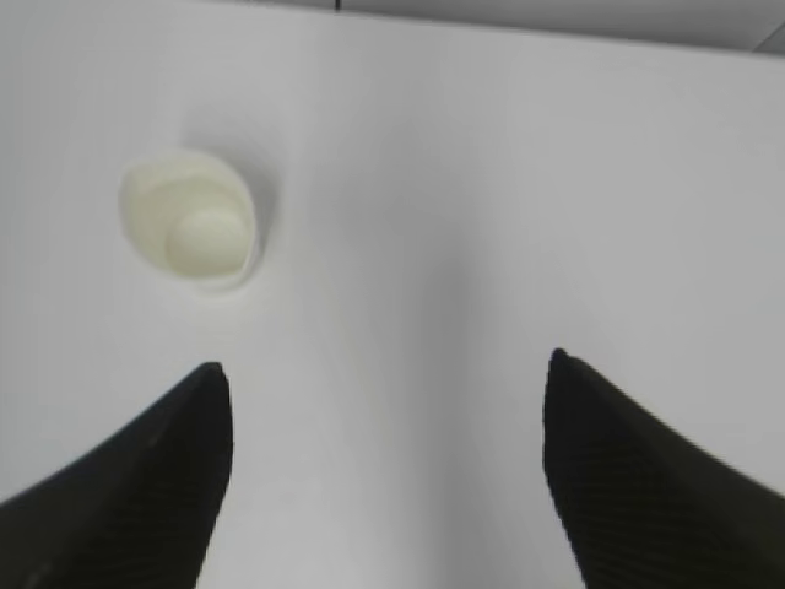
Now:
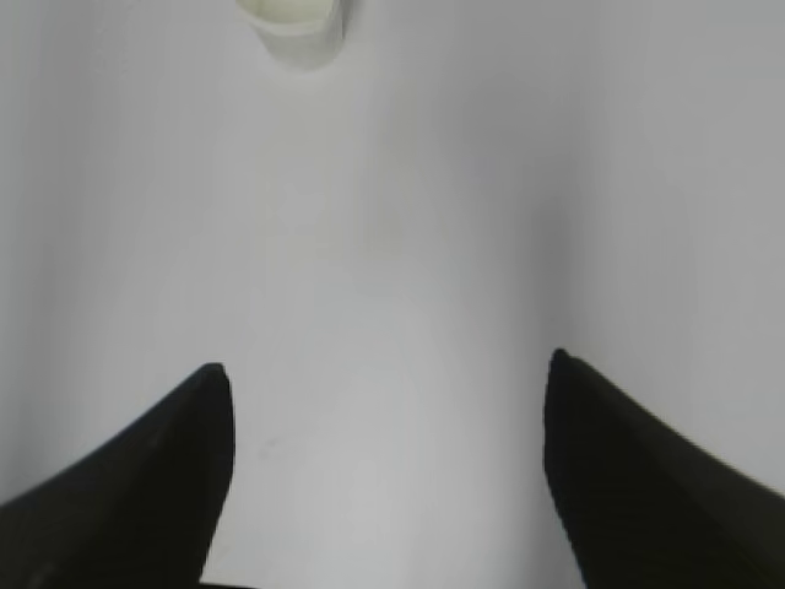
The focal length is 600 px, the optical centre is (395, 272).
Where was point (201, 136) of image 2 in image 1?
[101, 343]
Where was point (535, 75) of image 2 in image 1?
[462, 270]
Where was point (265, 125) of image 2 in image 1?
[176, 328]
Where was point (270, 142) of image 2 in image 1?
[181, 347]
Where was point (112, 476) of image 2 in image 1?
on the gripper
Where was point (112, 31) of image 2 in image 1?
[1, 227]
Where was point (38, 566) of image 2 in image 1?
on the gripper
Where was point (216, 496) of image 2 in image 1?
on the gripper
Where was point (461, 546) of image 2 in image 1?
out of view
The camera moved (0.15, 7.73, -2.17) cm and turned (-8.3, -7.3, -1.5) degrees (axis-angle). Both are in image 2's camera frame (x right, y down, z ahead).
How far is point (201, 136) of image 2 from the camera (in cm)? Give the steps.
In image 1: (101, 343)
Lens distortion: small
Without the rotation = (101, 343) rotated by (8.3, 7.3, 1.5) degrees = (192, 248)
Shift in y = 248 - 136 = 112 px
Pixels from centre = 248 - 272 = -24 px
Depth = (focal length · move down - pixels from centre · move ahead) / shift = (600 · 7.73 - (-24) · (-2.17)) / 112 = (4638 - 52.08) / 112 = 4585.92 / 112 = 40.9 cm
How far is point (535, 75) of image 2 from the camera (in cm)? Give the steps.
In image 1: (462, 270)
Lens distortion: small
Without the rotation = (462, 270) rotated by (8.3, 7.3, 1.5) degrees = (543, 184)
Shift in y = 184 - 75 = 109 px
Pixels from centre = 184 - 272 = -88 px
Depth = (focal length · move down - pixels from centre · move ahead) / shift = (600 · 7.73 - (-88) · (-2.17)) / 109 = (4638 - 190.96) / 109 = 4447.04 / 109 = 40.8 cm
